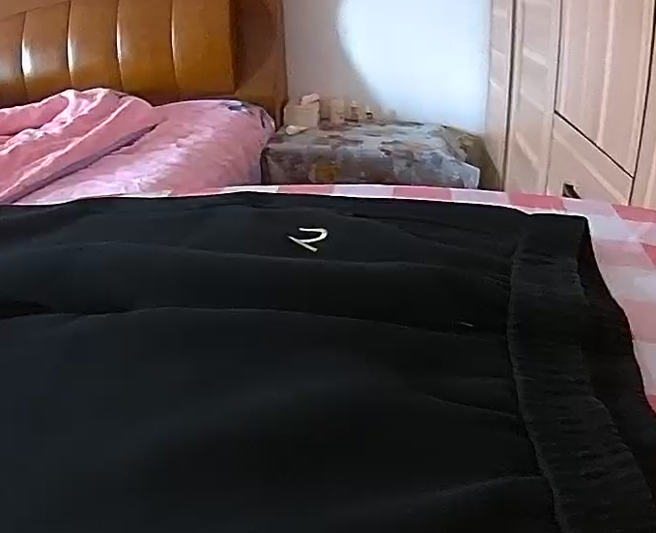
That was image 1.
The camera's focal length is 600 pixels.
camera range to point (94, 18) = 1.67 metres
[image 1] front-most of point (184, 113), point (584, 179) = point (584, 179)
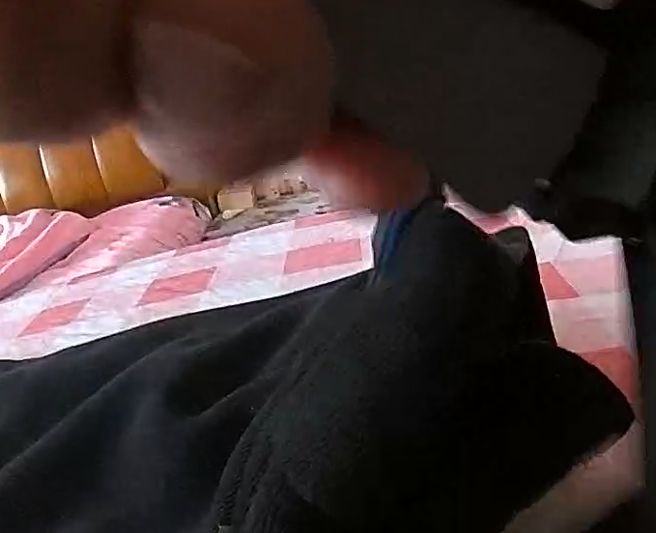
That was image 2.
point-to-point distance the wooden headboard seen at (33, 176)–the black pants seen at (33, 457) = 1.72 metres
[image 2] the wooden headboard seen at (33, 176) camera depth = 1.69 metres
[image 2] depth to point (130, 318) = 0.40 metres
